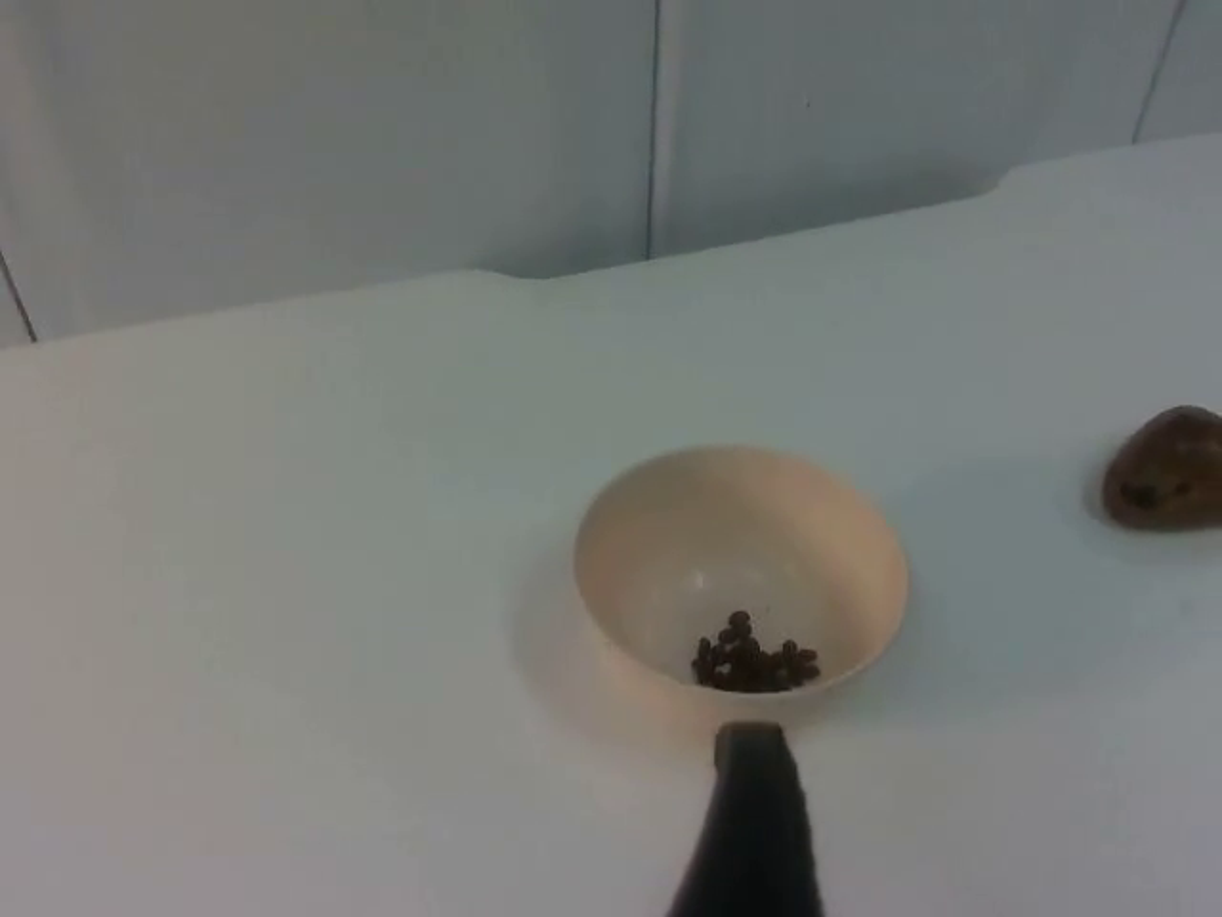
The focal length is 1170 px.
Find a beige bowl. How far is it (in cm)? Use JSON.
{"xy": [697, 535], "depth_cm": 56.5}
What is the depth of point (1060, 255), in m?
0.80
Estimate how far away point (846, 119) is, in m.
0.80
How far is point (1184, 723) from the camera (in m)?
0.53
